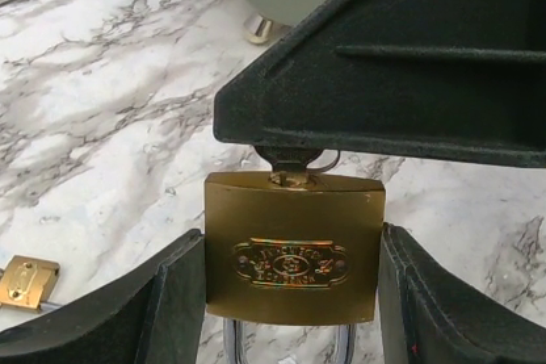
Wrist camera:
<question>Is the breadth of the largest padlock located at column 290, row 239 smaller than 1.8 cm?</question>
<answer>no</answer>
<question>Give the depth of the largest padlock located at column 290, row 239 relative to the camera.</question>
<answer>13.2 cm</answer>
